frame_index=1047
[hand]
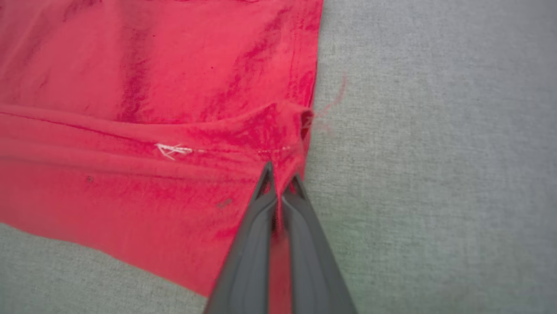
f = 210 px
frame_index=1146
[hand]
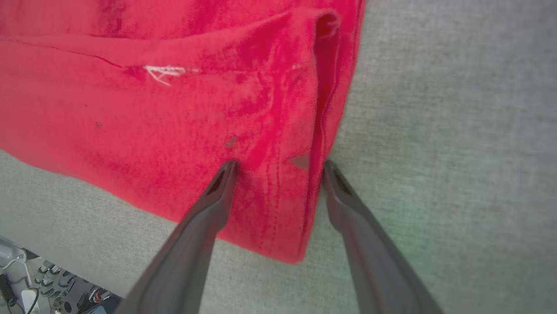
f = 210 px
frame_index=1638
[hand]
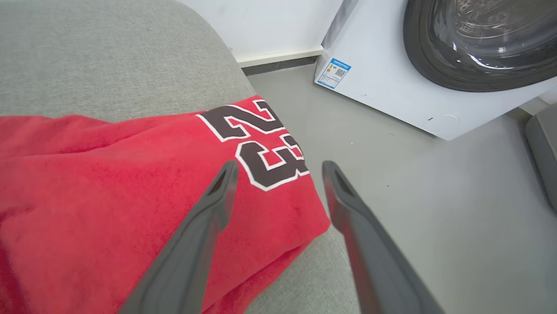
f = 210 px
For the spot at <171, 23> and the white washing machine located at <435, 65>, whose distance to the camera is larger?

the white washing machine located at <435, 65>

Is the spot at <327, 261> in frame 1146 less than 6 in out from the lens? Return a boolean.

true

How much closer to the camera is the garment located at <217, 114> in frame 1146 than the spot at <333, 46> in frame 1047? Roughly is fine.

2 in

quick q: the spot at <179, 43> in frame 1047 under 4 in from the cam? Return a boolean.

false

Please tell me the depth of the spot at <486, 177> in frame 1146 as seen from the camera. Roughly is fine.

3 in

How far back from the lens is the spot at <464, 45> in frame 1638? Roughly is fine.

19 in

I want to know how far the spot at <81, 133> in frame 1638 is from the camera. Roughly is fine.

5 in

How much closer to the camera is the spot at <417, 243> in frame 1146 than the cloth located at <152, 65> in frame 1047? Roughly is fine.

3 in

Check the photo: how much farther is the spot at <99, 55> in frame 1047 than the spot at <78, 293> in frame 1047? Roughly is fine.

2 in

